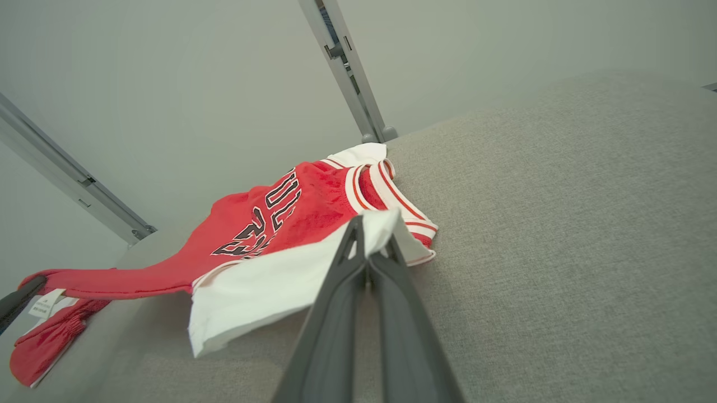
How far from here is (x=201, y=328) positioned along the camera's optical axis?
0.136m

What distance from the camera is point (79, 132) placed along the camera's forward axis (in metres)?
0.878

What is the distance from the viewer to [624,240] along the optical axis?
0.639 ft

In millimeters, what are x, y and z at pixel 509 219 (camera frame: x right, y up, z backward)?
(136, -16, -246)

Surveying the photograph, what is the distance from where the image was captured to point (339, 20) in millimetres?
671

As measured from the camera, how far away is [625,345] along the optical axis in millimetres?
155

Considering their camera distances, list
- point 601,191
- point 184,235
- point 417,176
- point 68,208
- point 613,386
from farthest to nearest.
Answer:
1. point 68,208
2. point 184,235
3. point 417,176
4. point 601,191
5. point 613,386

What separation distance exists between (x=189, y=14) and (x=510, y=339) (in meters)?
0.918

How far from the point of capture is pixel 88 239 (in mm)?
889

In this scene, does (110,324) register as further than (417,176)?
Yes

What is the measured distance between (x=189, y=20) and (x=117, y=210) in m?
0.764

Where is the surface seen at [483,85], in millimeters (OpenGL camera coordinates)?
(337, 312, -735)

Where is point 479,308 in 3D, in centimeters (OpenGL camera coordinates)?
(9.0, -7.9, -20.3)

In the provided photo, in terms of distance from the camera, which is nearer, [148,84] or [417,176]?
[417,176]

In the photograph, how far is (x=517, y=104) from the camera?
1.294 ft

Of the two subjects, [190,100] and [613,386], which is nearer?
[613,386]

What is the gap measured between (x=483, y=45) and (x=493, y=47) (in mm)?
27

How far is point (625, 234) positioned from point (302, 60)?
2.459 ft

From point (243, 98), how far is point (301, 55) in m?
0.214

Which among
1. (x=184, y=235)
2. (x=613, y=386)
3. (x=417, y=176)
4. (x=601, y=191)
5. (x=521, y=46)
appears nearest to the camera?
(x=613, y=386)

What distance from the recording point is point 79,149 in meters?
0.915

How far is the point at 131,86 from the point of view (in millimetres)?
786

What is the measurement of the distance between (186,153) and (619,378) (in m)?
1.080
